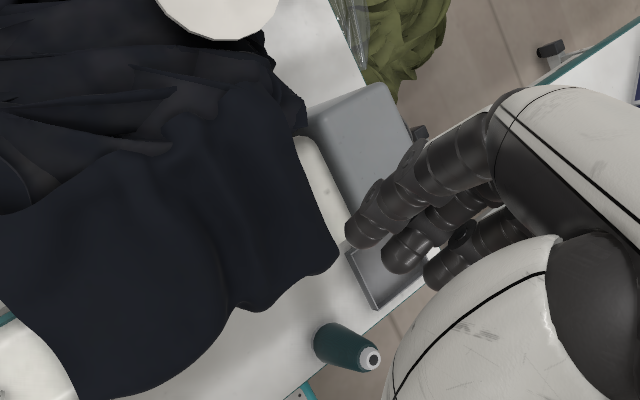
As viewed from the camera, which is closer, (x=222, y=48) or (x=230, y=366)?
(x=222, y=48)

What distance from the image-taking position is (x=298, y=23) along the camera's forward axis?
75.6 cm

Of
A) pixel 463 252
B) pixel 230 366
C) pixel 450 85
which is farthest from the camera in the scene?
pixel 450 85

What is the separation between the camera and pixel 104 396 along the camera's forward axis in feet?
1.31

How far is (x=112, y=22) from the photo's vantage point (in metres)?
0.39

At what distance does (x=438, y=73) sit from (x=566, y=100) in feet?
6.02

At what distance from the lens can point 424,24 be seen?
142.7cm

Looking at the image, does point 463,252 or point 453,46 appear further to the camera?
point 453,46

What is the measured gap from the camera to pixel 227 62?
1.330 feet

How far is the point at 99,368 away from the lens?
1.301 ft

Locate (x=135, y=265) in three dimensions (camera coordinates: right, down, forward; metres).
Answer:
(-0.135, 0.048, 0.391)

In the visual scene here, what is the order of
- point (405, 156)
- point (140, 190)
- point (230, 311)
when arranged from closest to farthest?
1. point (405, 156)
2. point (140, 190)
3. point (230, 311)

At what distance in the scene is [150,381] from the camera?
1.379 ft

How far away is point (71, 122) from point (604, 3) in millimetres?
2608

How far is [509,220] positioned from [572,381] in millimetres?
154

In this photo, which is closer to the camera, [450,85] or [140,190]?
[140,190]

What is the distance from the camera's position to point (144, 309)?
1.334 ft

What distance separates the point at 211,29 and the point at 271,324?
1.452ft

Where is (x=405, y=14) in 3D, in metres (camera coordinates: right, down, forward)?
(0.224, -0.486, 1.398)

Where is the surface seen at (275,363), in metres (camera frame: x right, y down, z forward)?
(-0.060, 0.222, 0.724)

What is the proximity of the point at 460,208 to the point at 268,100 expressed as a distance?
0.20 meters

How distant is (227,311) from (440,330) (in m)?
0.36

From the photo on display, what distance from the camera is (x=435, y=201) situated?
0.23 metres
